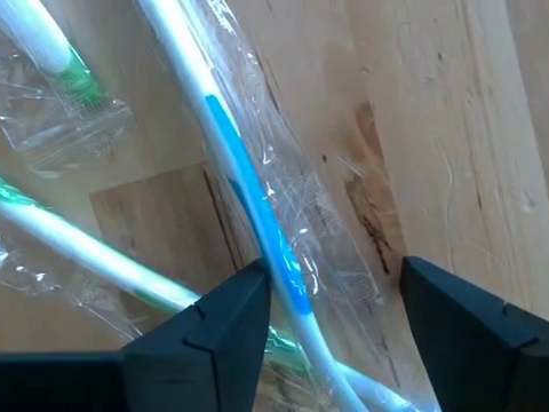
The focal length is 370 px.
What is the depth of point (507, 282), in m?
0.108
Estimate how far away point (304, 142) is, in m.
0.107
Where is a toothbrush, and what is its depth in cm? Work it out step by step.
Pixel: (22, 18)
Edges: (32, 57), (60, 29)
Span in the image = sqrt((60 - 32)^2 + (57 - 29)^2) = 40 px
Physical span: about 1.1 cm
Distance from the camera = focal length * physical span / span in the image = 370 * 1.1 / 40 = 10.2 cm
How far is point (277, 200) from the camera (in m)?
0.108
